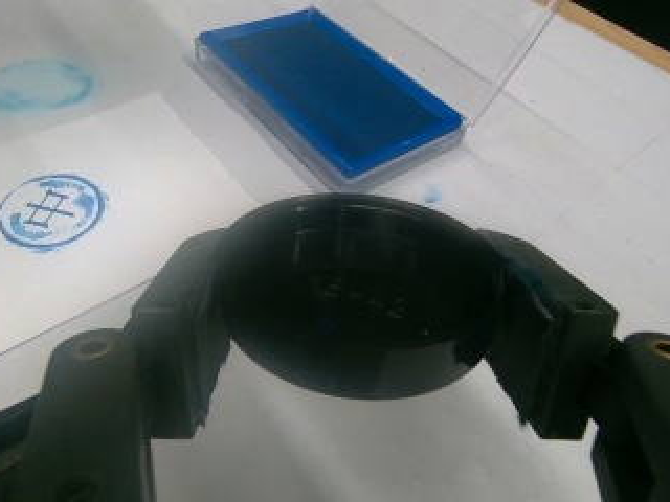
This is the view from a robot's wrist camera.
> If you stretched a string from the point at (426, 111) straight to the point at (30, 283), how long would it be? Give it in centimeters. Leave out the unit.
20.0
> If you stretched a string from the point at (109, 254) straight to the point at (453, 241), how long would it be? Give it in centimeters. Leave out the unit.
13.9
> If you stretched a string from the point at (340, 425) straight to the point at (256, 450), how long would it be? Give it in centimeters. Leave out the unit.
2.8
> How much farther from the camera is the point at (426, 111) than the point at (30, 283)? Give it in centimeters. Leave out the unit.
8.4
